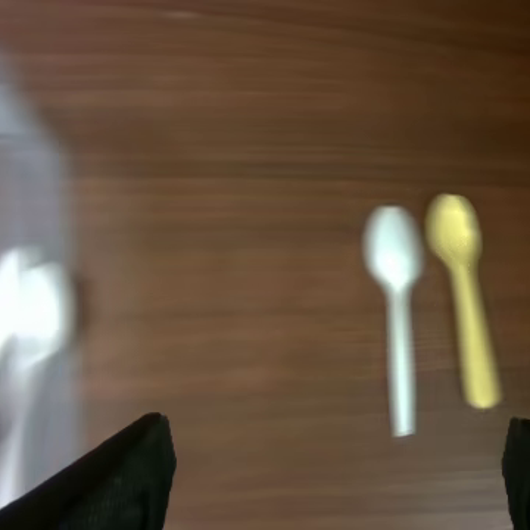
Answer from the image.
How far off is the yellow spoon at (x=451, y=223) from the hand's fingertips?
A. 6 inches
B. 11 inches
C. 38 inches
D. 21 inches
B.
How far do the arm's fingertips sit from the white spoon at (x=392, y=242)?
A. 38 inches
B. 6 inches
C. 20 inches
D. 11 inches
D.
